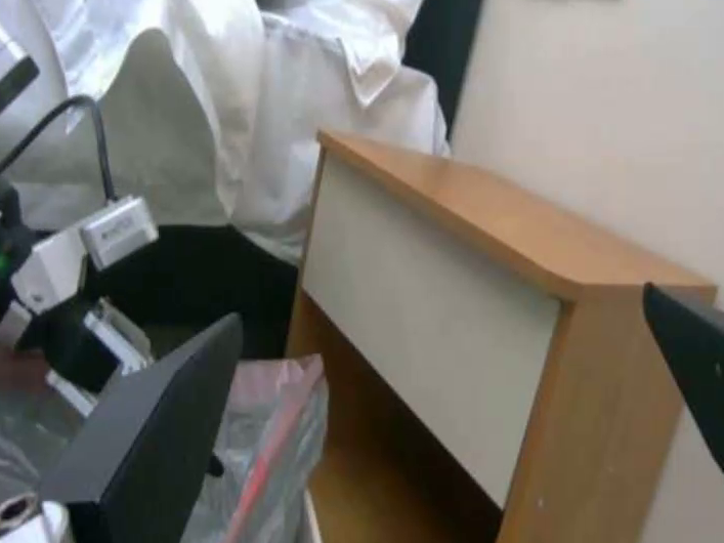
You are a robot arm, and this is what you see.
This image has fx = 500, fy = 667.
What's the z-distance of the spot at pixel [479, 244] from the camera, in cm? ~41.3 cm
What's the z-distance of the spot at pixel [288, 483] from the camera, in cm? ~36.3 cm
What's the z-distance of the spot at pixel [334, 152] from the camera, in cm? ~60.0 cm
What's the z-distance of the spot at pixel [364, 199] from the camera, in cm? ~57.2 cm
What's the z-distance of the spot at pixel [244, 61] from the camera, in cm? ~54.8 cm
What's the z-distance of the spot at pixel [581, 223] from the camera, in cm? ~64.1 cm
